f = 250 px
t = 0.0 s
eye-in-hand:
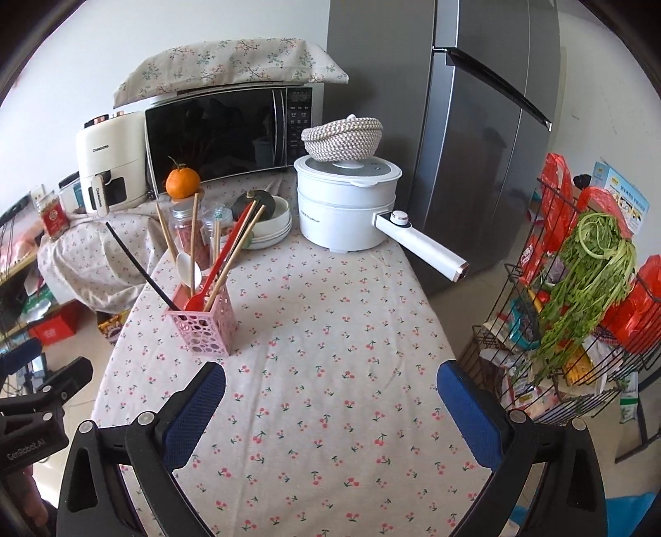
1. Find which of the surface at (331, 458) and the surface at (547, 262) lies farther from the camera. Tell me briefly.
My answer is the surface at (547, 262).
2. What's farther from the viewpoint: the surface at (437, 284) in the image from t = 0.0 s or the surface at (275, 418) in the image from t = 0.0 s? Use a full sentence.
The surface at (437, 284) in the image from t = 0.0 s, it's more distant.
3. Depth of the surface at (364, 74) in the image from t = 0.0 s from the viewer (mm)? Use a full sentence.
The surface at (364, 74) in the image from t = 0.0 s sits about 560 mm away.
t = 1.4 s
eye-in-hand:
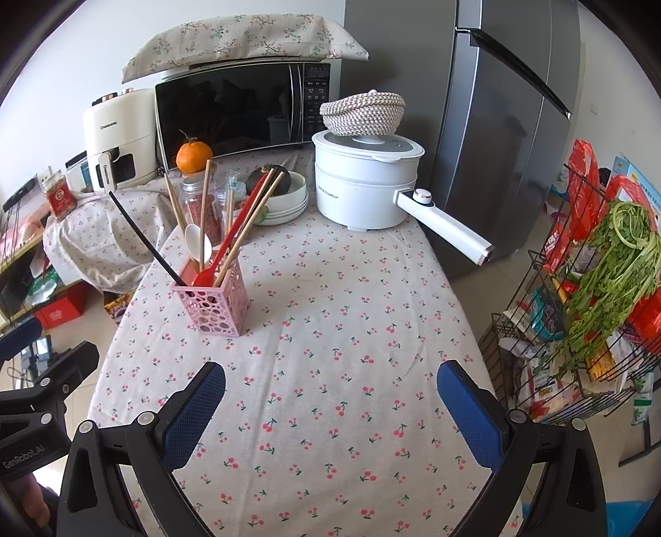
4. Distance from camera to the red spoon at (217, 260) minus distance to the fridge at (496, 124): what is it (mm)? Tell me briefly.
Depth difference is -144 mm.
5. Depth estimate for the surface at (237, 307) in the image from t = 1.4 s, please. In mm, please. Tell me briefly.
I'd estimate 332 mm.
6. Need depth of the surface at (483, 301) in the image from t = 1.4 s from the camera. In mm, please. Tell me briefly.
Depth: 813 mm.
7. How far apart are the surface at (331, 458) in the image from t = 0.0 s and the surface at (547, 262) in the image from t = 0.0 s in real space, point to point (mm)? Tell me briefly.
Approximately 421 mm.
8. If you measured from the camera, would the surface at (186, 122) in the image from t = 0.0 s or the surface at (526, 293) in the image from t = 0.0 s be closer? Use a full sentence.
The surface at (526, 293) in the image from t = 0.0 s sits closer.
